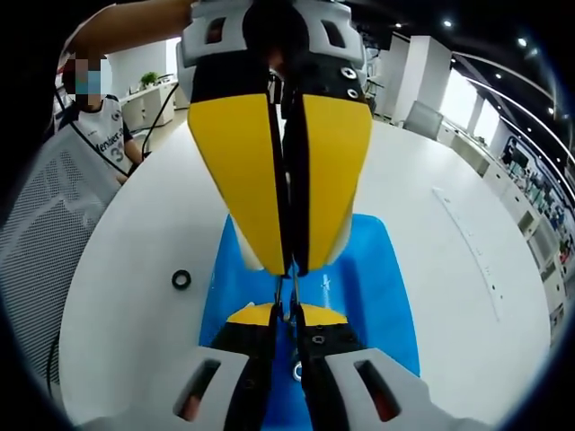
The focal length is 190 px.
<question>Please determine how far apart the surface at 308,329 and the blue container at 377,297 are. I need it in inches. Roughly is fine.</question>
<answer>Roughly 3 inches.</answer>
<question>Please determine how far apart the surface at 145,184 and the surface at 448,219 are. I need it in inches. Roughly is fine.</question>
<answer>Roughly 20 inches.</answer>
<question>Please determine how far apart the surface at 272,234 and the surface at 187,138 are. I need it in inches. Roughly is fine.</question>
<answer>Roughly 16 inches.</answer>
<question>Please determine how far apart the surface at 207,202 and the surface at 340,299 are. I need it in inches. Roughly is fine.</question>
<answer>Roughly 7 inches.</answer>
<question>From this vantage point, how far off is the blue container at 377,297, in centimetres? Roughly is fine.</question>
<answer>Roughly 13 centimetres.</answer>
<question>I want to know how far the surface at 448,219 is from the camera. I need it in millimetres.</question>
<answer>I'd estimate 248 millimetres.</answer>
